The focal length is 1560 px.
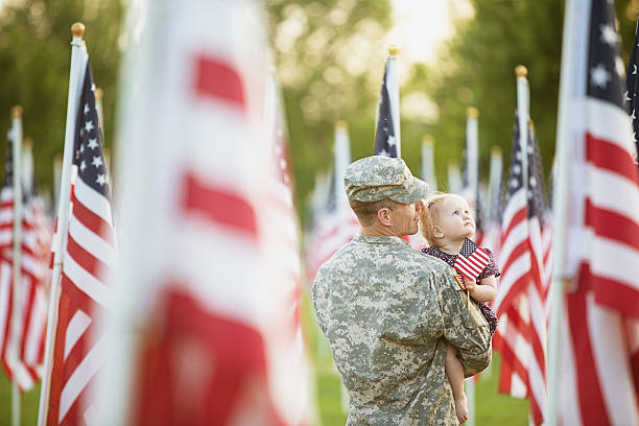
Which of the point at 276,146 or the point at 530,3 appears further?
the point at 530,3

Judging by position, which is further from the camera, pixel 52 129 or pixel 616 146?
pixel 52 129

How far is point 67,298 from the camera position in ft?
32.6

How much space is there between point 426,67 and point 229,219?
61.0 m

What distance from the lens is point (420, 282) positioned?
22.5 feet

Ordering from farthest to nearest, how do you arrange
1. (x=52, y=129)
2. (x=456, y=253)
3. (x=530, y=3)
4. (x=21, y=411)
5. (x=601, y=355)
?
(x=52, y=129) → (x=530, y=3) → (x=21, y=411) → (x=456, y=253) → (x=601, y=355)

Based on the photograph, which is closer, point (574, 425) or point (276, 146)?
point (574, 425)

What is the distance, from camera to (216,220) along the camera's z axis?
461 centimetres

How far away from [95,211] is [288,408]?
5585mm

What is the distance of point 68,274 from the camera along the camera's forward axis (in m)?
9.98

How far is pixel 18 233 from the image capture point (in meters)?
18.8

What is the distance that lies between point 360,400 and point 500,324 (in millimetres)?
7212

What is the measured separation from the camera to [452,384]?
23.7ft

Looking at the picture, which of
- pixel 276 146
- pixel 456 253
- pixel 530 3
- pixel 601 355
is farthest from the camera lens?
pixel 530 3

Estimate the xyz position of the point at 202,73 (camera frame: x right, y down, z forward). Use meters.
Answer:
(-0.35, -0.42, 4.72)

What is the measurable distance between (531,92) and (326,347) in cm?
1484

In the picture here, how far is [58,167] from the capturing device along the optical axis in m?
35.1

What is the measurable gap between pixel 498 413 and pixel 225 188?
1468cm

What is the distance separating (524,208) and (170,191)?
9.14 meters

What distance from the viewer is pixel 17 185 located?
18000 millimetres

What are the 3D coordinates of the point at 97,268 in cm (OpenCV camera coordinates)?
(-142, 36, 998)

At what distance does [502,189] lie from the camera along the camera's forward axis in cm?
2336

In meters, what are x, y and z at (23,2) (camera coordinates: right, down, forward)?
(-11.47, -8.15, 60.50)
